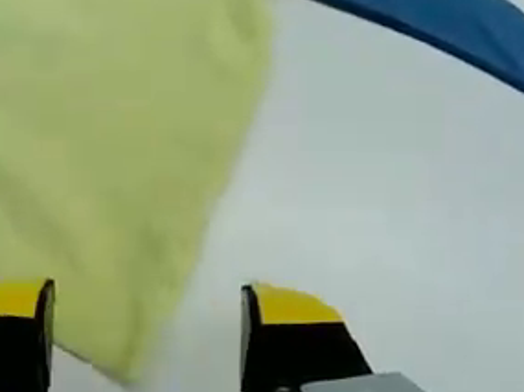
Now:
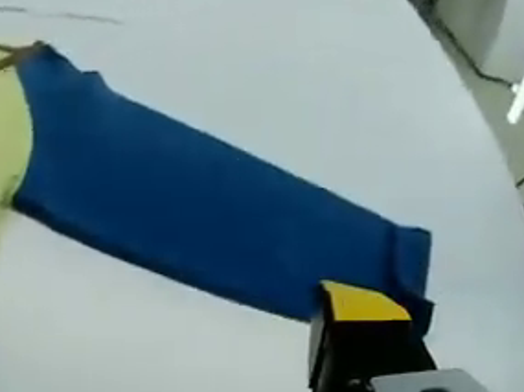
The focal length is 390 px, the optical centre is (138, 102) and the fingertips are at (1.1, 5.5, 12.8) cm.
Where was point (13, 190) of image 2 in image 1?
out of view
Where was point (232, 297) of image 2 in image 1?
[481, 68]
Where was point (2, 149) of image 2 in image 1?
out of view
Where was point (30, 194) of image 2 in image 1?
out of view
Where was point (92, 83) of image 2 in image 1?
out of view
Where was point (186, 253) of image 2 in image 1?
[439, 29]
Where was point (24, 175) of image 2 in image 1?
out of view
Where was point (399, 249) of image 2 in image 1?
out of view
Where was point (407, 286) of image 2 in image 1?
out of view
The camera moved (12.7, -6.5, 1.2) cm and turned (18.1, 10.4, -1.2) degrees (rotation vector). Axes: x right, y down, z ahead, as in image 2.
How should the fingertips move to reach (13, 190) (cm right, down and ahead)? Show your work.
Same point in image 1: out of view, so can't triangulate
Depth ≈ 24.8 cm
Right of the camera ≈ -8.4 cm
Down from the camera ≈ 5.9 cm
From the fingertips = (right, down, depth) - fingertips = (-8.4, 5.9, 24.8) - (1.1, 5.5, 12.8) = (-9.5, 0.4, 12.0) cm
Would closing now pinch that exact spot? no
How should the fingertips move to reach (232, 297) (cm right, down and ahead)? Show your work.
Same point in image 1: (481, 68)
Lens distortion: too large to triangulate
Depth ≈ 19.2 cm
Right of the camera ≈ 5.2 cm
Down from the camera ≈ 10.8 cm
From the fingertips = (right, down, depth) - fingertips = (5.2, 10.8, 19.2) - (1.1, 5.5, 12.8) = (4.1, 5.3, 6.4) cm
Would closing now pinch that exact spot? no
